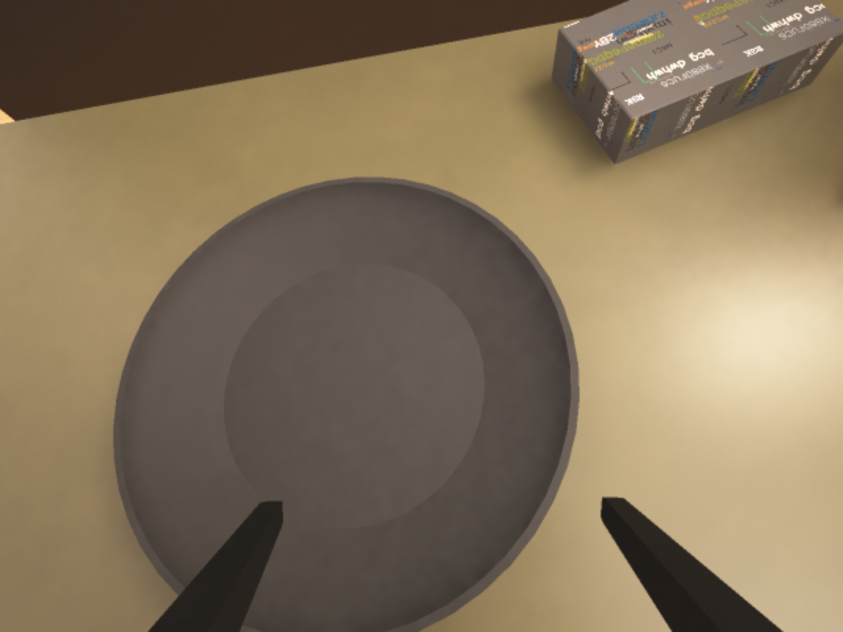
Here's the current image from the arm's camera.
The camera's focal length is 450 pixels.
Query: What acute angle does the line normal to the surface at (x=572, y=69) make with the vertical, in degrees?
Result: 90°
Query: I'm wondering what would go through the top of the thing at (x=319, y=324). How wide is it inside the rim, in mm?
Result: 213mm
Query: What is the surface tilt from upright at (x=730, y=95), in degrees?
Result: 0°
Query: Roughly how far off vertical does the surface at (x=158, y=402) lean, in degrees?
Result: 54°
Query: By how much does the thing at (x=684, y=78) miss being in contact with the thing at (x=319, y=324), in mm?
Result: 87mm
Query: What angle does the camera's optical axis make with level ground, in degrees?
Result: 66°
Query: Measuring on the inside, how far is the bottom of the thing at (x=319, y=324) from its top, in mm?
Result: 26mm
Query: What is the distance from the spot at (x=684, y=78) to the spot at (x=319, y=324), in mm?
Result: 235mm
